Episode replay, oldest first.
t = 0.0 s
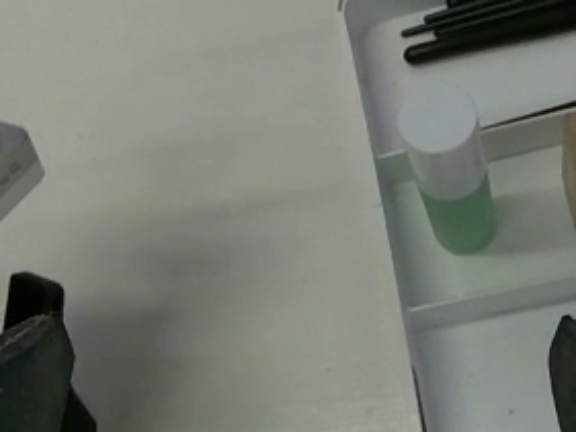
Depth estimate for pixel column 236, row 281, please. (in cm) Roughly 42.8 cm from the viewpoint.
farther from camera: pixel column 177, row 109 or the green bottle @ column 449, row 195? Pixel column 177, row 109 is farther.
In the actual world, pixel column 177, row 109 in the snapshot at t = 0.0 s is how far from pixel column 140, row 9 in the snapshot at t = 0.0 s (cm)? roughly 8.2 cm
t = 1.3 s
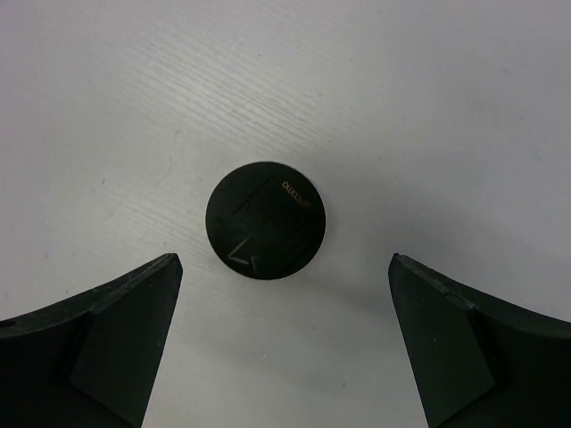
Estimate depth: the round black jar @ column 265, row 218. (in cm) Depth: 17.8 cm.
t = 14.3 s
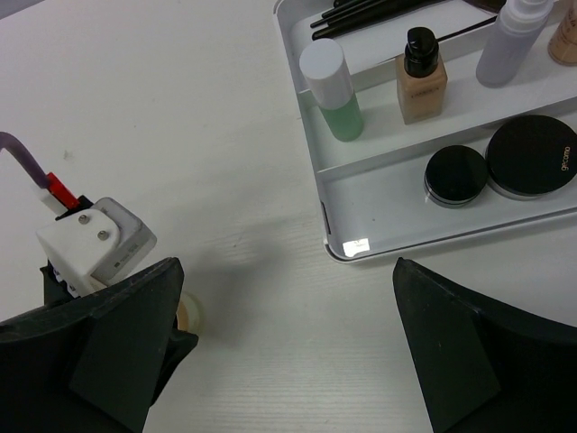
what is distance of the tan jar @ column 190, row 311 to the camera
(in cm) Its depth is about 36.1 cm.
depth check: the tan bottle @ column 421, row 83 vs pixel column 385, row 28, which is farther Pixel column 385, row 28 is further.
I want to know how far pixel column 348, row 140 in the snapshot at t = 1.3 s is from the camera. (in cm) Depth: 19.8 cm.
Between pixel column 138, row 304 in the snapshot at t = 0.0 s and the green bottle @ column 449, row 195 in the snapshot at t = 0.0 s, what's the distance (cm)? About 19.2 cm apart.
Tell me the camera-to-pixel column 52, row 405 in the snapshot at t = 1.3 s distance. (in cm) Pixel column 52, row 405 in the snapshot at t = 1.3 s sits about 7.1 cm away.
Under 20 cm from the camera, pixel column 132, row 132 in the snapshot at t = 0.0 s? No.
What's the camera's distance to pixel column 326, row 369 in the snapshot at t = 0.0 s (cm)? Roughly 39.7 cm.
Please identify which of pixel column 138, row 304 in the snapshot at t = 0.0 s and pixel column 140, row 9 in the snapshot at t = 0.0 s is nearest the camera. Pixel column 138, row 304 in the snapshot at t = 0.0 s is nearer the lens.
